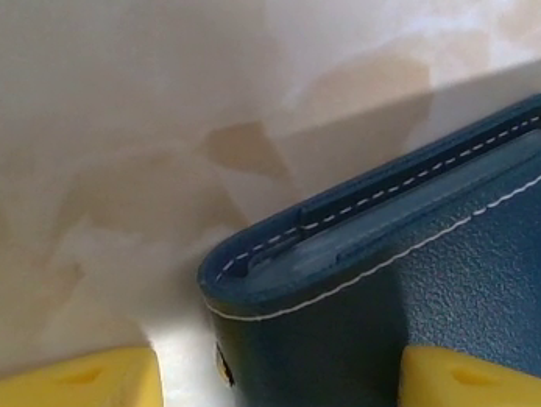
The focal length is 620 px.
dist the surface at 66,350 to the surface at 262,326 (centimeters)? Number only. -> 2.8
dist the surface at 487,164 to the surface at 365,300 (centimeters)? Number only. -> 3.2
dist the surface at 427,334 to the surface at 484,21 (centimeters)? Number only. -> 5.1
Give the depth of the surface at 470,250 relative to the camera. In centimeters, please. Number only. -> 9.5
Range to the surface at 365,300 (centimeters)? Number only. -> 8.7
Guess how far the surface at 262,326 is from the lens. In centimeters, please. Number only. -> 8.2
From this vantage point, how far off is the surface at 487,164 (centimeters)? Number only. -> 9.9
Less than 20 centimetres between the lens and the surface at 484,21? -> Yes
